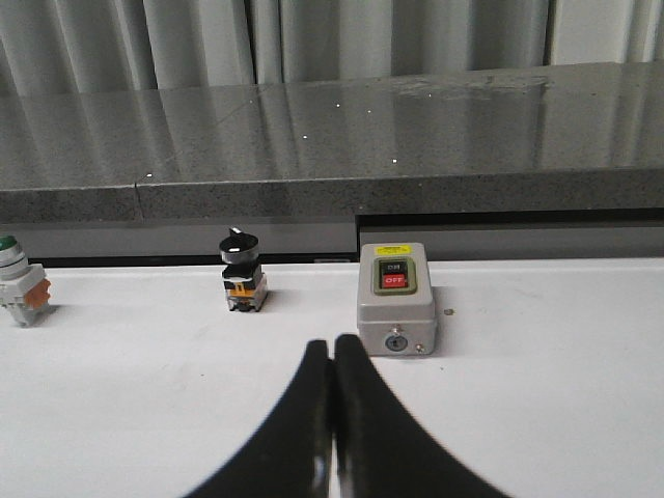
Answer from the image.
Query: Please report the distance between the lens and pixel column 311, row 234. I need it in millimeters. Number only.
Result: 540
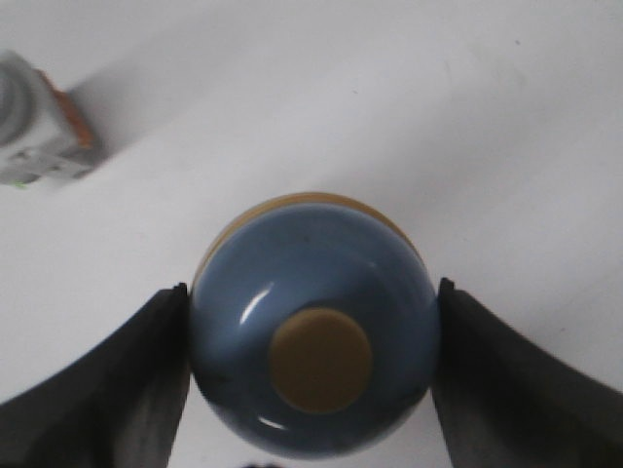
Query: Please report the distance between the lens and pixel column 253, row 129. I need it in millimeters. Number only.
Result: 219
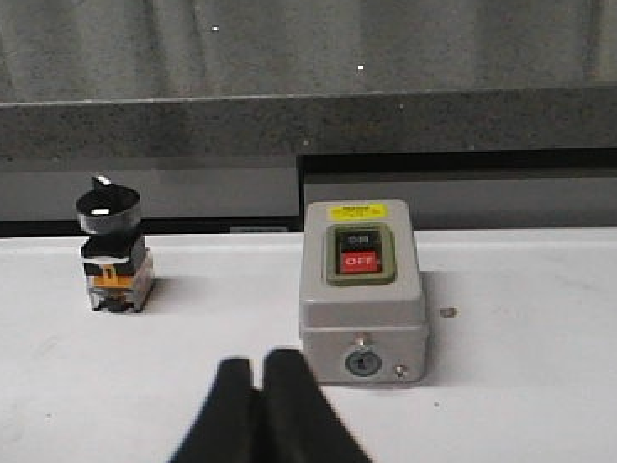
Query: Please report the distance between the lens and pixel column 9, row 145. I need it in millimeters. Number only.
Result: 512
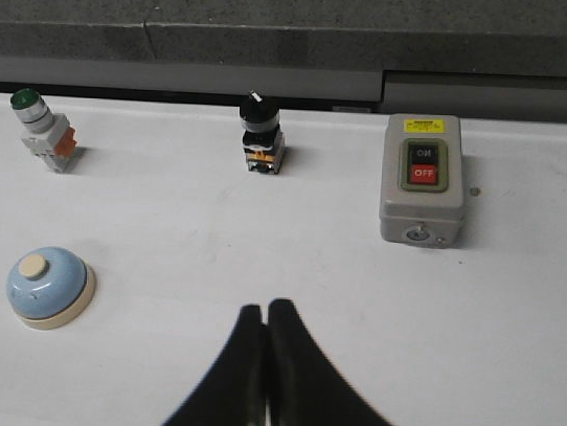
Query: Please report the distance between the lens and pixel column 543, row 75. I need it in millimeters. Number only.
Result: 460
